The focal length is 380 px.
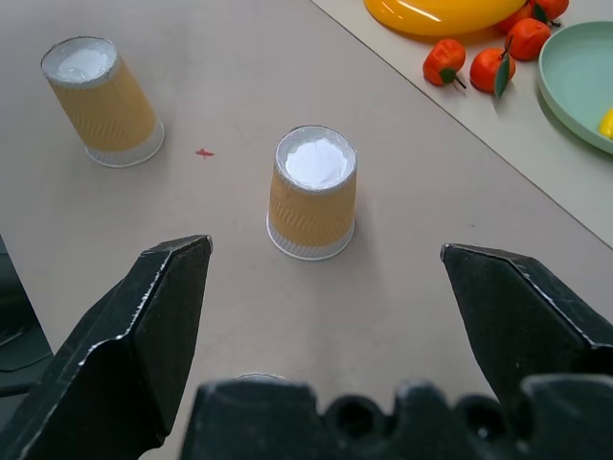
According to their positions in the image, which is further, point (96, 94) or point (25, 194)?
point (25, 194)

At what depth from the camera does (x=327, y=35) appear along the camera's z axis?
0.430 metres

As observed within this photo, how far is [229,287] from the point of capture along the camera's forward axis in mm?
286

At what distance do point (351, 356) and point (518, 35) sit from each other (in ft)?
1.235

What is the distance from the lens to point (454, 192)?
0.334 m

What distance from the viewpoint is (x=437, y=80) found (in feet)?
1.259

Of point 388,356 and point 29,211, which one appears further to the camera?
point 29,211

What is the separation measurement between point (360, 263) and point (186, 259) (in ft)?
0.762

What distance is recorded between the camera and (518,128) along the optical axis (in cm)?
36.9

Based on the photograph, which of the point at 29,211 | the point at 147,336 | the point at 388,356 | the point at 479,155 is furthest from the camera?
the point at 479,155

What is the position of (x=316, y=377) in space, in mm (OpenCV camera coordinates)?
(10, 102, 258)

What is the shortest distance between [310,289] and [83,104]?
218 mm

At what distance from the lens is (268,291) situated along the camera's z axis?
0.285 meters

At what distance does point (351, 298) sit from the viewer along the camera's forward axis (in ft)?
0.936

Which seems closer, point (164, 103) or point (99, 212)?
point (99, 212)

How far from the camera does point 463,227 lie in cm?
31.7

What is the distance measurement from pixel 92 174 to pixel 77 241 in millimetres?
65

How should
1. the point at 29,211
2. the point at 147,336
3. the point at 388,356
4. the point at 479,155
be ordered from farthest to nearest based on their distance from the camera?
the point at 479,155
the point at 29,211
the point at 388,356
the point at 147,336

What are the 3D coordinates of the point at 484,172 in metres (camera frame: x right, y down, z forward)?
(0.166, -0.050, 0.344)

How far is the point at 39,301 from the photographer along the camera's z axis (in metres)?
0.273

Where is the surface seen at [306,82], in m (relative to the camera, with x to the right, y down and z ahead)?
(0.005, -0.150, 0.392)

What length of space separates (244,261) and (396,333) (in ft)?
0.412

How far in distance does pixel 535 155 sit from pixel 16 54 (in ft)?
1.738
